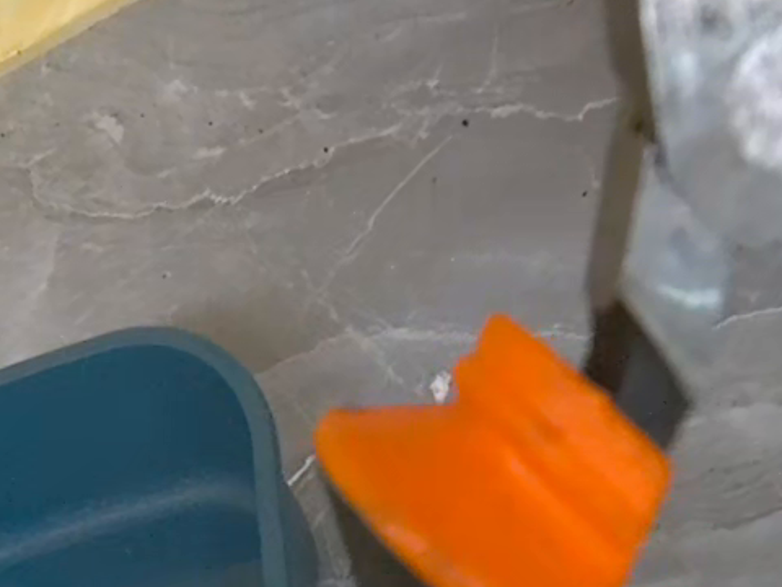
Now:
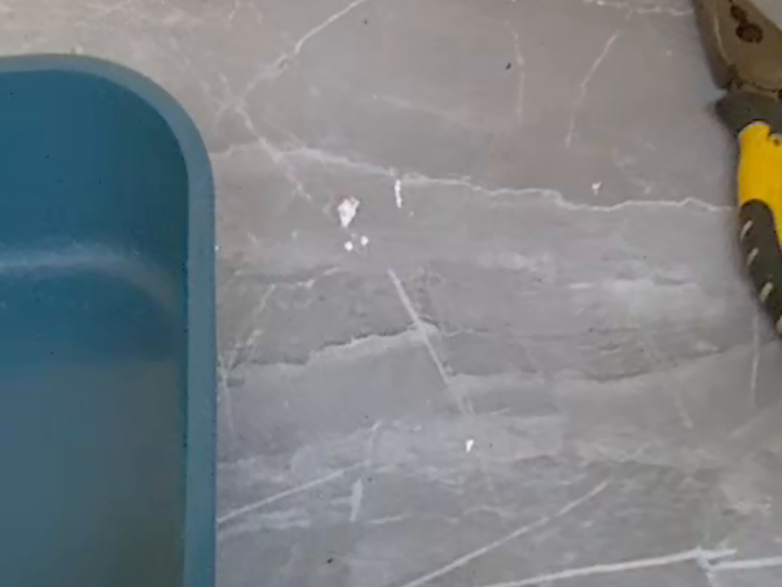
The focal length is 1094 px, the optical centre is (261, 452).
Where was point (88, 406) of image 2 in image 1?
out of view
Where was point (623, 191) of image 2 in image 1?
[725, 306]
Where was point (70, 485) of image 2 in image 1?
out of view
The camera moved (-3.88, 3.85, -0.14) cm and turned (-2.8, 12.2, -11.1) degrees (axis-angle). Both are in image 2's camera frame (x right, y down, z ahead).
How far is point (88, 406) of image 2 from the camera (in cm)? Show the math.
In image 1: out of view, so can't triangulate
Depth by eye ≈ 30.7 cm
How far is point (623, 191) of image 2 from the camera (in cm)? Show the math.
In image 1: (725, 306)
Lens distortion: small, but non-square pixels can throw off triangulation
Depth by eye ≈ 32.4 cm
